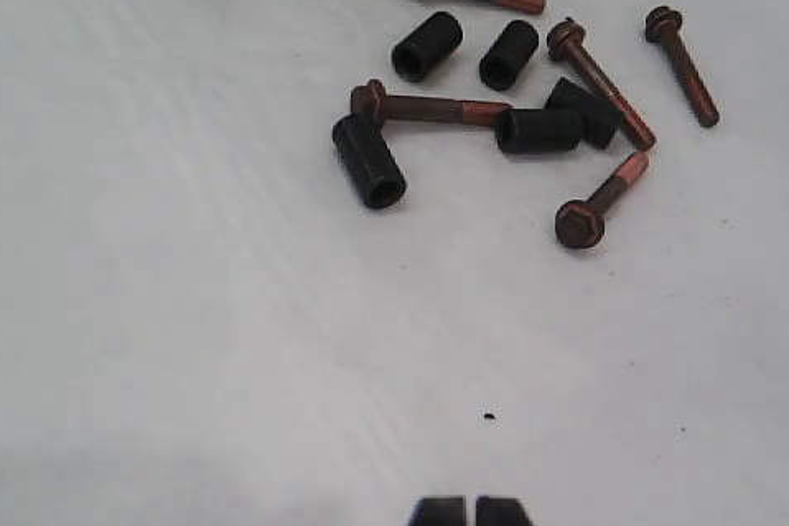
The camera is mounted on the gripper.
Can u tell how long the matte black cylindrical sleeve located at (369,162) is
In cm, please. 3.7 centimeters.
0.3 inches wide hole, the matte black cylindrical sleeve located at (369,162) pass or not No.
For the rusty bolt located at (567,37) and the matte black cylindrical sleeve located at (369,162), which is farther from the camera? The rusty bolt.
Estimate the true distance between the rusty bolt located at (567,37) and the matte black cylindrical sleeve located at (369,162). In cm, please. 14.1 centimeters.
